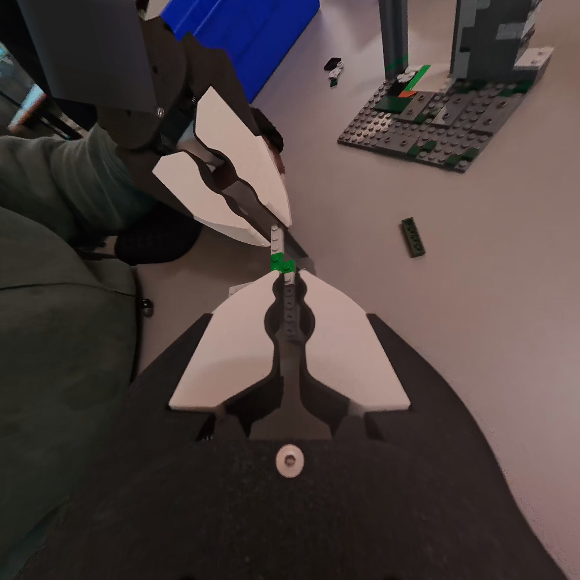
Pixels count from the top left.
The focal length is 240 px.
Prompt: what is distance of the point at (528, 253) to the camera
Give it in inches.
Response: 5.9 in

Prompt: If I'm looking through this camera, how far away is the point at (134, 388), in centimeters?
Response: 6.8 cm

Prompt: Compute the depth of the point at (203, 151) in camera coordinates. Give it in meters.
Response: 0.181 m

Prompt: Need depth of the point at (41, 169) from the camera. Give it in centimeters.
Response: 30.1 cm

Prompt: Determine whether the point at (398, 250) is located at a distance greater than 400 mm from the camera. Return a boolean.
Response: false

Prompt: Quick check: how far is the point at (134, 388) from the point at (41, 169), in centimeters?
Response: 39.4 cm

